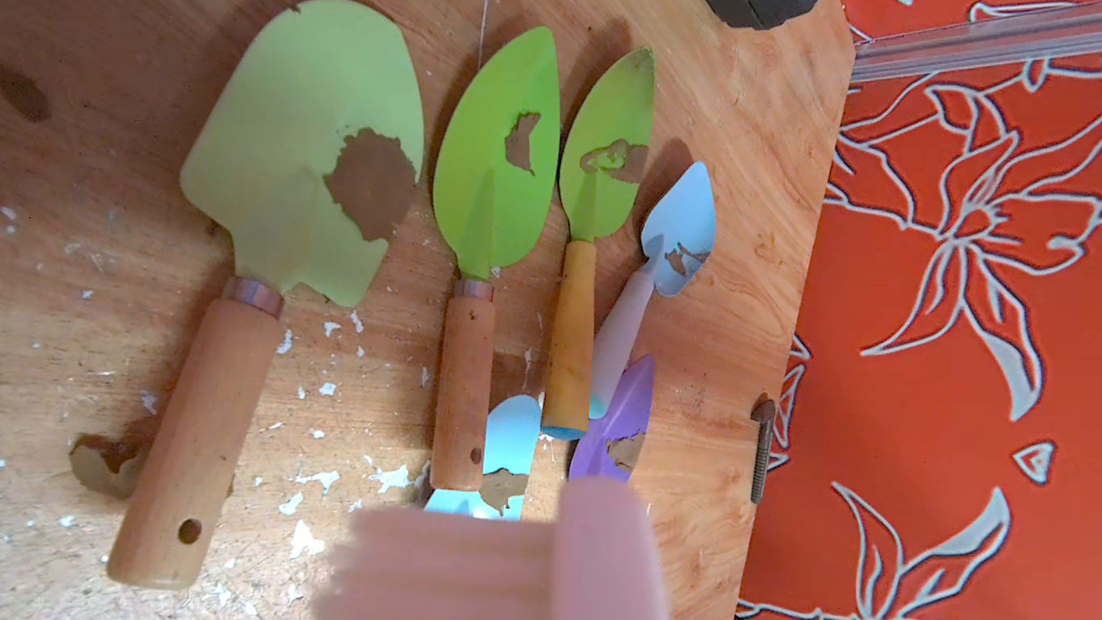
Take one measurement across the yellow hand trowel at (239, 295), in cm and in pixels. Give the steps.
True span ≈ 17.8 cm
Opposite edges: (126, 513), (384, 17)
Span in pixels = √((384 − 126)² + (513 − 17)²) = 559 px
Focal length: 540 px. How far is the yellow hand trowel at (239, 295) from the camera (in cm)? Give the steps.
Depth = focal length × true span / span in pixels = 540 × 17.8 / 559 = 17.2 cm
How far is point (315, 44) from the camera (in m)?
0.185
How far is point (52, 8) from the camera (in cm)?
13.8
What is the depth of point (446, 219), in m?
0.239
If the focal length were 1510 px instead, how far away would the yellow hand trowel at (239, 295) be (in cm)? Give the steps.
Depth = focal length × true span / span in pixels = 1510 × 17.8 / 559 = 48.1 cm
